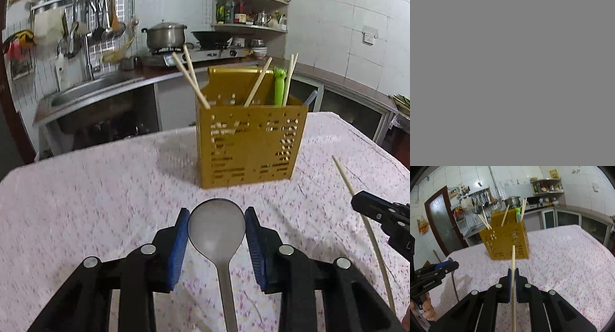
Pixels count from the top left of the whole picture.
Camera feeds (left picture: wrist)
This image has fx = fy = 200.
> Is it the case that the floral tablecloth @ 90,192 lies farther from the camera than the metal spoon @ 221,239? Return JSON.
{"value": true}
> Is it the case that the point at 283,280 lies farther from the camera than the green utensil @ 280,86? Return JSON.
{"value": false}
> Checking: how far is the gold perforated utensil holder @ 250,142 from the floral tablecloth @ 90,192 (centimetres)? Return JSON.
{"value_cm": 26.7}
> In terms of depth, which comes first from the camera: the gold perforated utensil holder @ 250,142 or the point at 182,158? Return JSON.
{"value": "gold perforated utensil holder @ 250,142"}
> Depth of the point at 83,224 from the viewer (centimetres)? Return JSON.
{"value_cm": 23.6}
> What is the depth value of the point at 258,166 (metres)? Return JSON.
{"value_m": 0.286}
